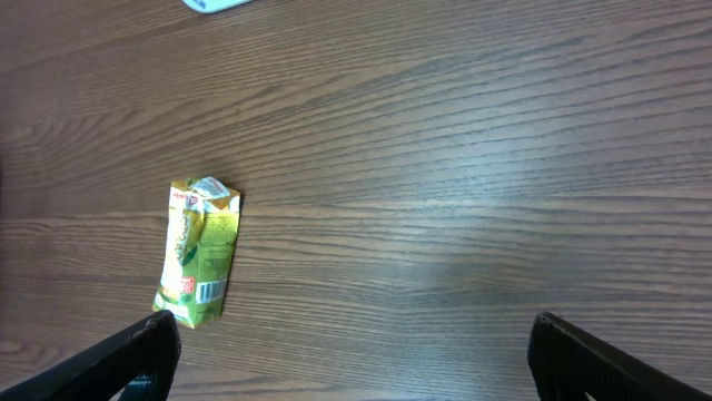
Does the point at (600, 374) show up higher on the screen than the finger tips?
no
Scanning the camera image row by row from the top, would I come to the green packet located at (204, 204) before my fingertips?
yes
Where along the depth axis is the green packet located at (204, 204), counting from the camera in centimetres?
33.4
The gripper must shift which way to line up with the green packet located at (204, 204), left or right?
left
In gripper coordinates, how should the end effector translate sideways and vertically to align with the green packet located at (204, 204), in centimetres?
left by 13.9; down by 7.2
